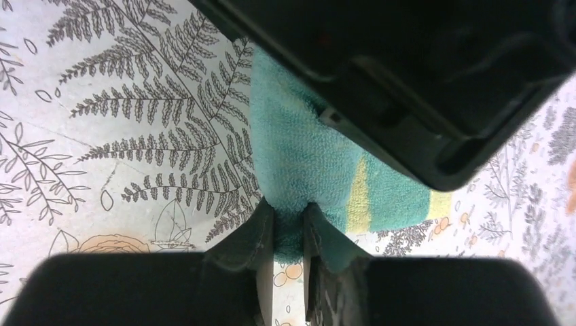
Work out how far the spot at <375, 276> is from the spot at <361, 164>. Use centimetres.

It's about 11.4 centimetres.

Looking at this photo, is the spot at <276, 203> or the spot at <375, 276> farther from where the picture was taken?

It would be the spot at <276, 203>.

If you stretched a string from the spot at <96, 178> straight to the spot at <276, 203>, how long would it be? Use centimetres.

I'd say 7.6 centimetres.

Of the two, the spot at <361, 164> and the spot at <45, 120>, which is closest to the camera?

It looks like the spot at <45, 120> is nearer.

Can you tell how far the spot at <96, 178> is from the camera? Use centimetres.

Roughly 12.2 centimetres.

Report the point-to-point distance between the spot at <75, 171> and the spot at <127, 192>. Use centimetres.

About 2.1 centimetres.

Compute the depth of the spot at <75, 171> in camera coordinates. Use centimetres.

Somewhere near 11.8 centimetres.

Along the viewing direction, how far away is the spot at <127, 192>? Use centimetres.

Looks like 12.9 centimetres.

